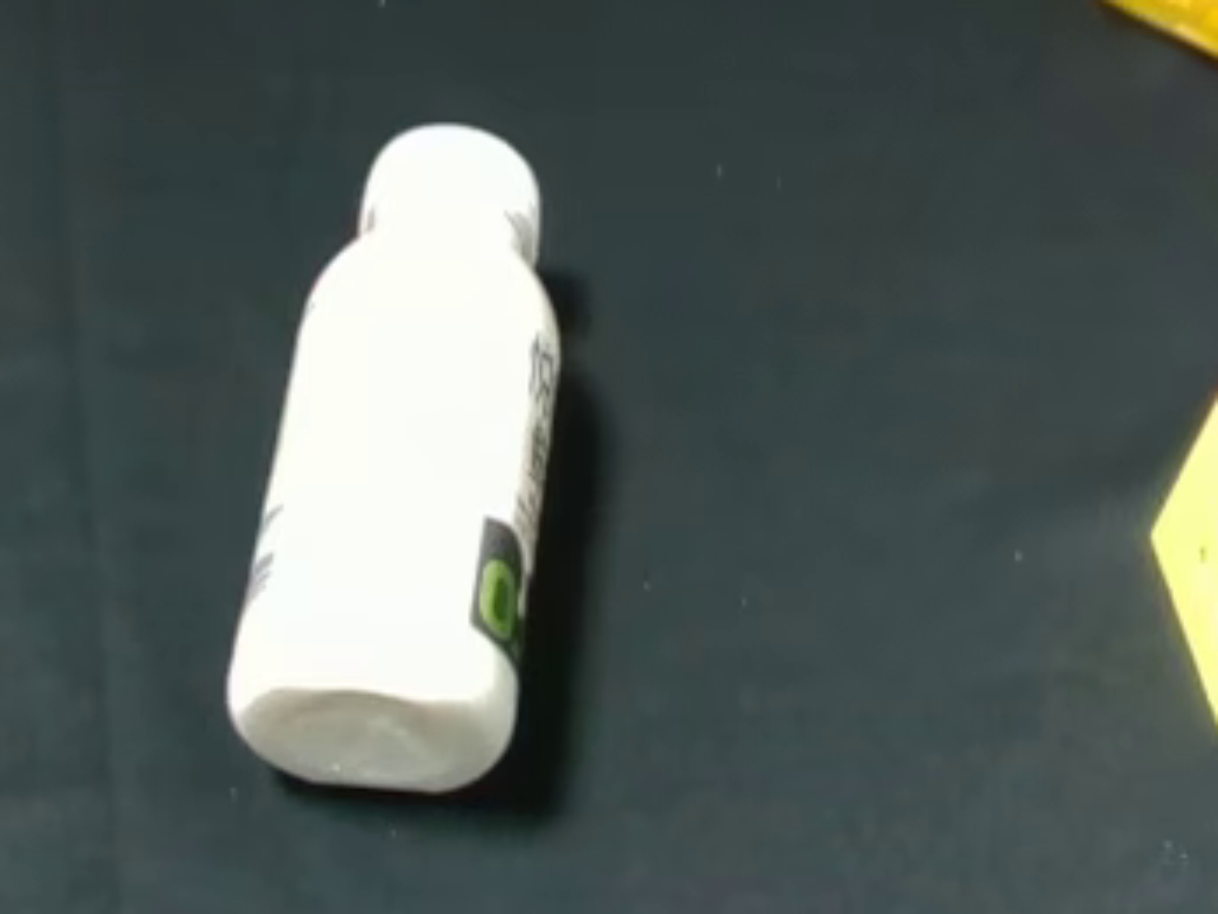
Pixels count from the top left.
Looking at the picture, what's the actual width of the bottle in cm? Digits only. 5.5
